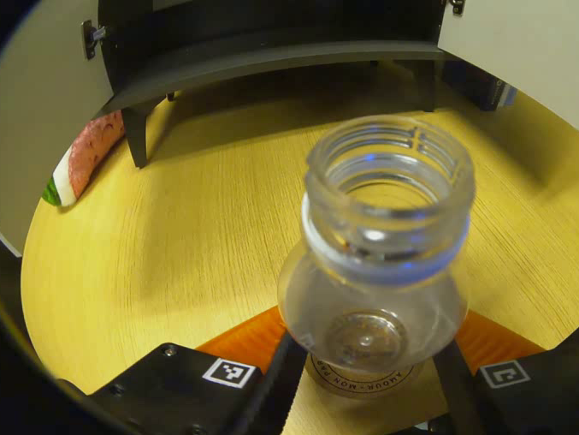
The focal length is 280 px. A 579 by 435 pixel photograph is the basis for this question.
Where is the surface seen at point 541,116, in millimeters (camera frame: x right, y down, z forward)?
(437, -203, 298)

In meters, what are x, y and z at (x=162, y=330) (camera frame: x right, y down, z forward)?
(-0.114, 0.106, 0.196)

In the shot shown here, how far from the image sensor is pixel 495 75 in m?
0.180

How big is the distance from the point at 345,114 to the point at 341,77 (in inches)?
5.72

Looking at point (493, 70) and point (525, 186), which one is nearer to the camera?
point (493, 70)

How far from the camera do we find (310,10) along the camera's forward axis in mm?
370

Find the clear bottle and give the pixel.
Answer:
[374, 262]

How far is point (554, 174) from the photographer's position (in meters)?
0.223

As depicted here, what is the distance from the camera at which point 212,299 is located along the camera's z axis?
20.9cm

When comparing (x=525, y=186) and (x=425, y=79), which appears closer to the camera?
(x=525, y=186)

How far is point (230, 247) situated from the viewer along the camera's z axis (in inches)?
9.34

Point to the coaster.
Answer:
(362, 382)

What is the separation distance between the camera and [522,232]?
0.191 m

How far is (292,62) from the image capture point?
0.790 feet

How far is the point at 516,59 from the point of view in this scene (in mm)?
147

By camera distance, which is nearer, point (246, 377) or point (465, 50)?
point (246, 377)

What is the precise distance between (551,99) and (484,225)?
151 millimetres

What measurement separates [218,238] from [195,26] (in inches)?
16.96

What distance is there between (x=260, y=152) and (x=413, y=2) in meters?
0.351
